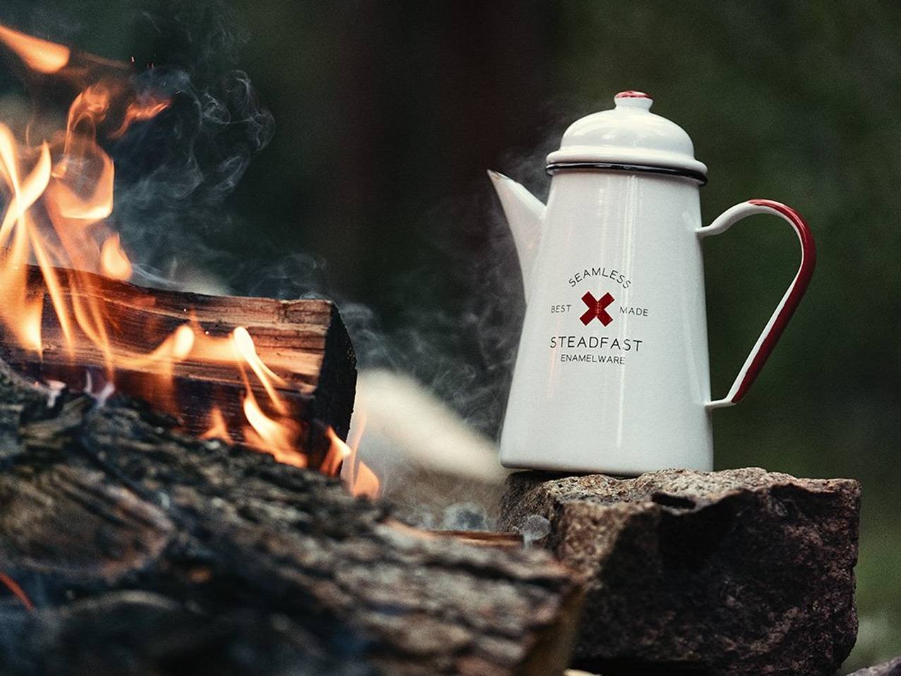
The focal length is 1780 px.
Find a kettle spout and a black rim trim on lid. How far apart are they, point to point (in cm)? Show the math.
Kettle spout: pixel (521, 222), depth ≈ 108.2 cm
Black rim trim on lid: pixel (626, 167), depth ≈ 102.0 cm
Difference across the image ≈ 6.4 cm
Depth difference = 108.2 - 102.0 = 6.2 cm
Total distance = √(difference across the image² + depth difference²) = √(6.4² + 6.2²) = 8.9 cm
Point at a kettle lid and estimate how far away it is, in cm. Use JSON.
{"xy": [628, 141], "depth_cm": 102.4}
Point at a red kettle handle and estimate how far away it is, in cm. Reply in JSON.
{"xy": [786, 300], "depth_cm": 100.7}
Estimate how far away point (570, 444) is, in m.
1.004
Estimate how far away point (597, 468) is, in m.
0.999
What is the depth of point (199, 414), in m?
0.919
